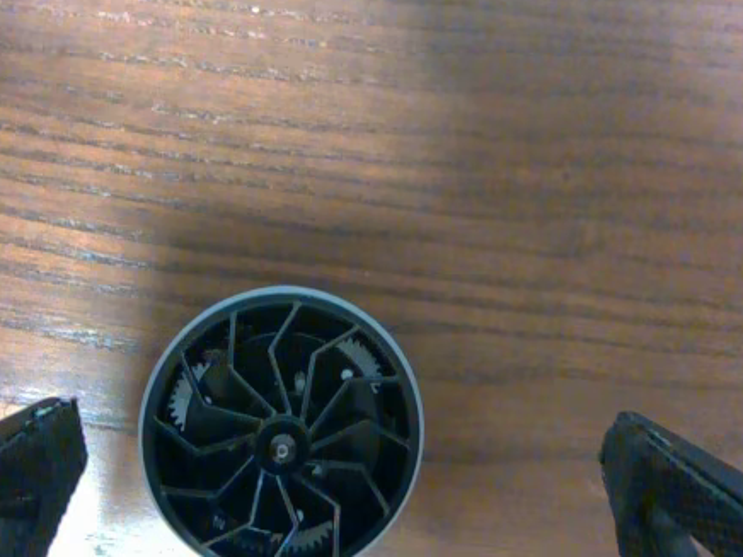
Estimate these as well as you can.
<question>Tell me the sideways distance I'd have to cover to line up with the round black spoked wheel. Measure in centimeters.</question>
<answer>Centering the tool tip on the round black spoked wheel calls for a sideways translation of 1.0 centimeters left.</answer>
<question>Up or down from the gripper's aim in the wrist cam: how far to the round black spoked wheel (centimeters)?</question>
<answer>In end-effector coordinates, the vertical delta from the gripper's pointing axis to the round black spoked wheel is 0.3 centimeters up.</answer>
